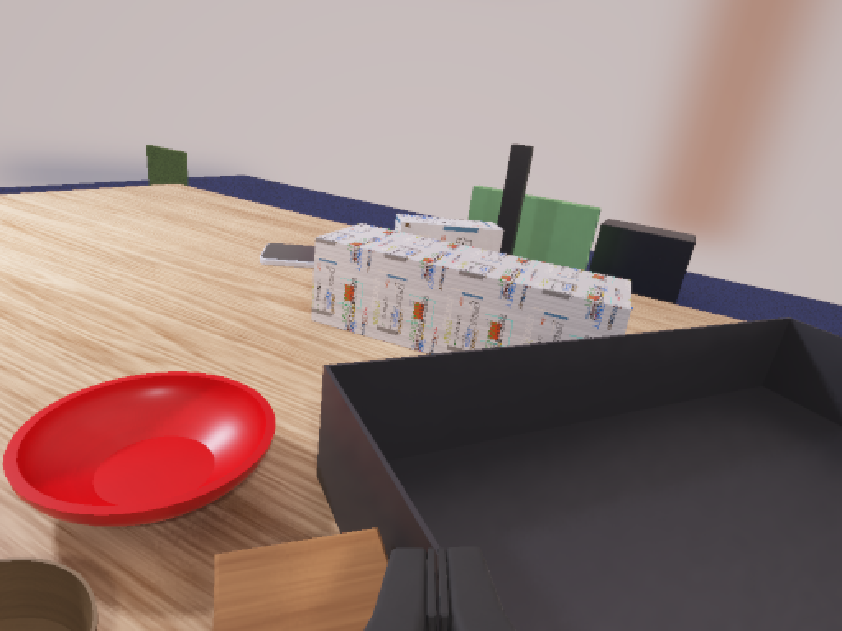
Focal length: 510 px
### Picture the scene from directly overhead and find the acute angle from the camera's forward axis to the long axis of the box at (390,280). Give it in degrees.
71

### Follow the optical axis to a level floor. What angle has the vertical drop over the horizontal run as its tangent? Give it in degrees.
21

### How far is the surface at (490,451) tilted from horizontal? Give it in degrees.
0

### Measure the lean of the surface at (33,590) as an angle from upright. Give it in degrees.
9

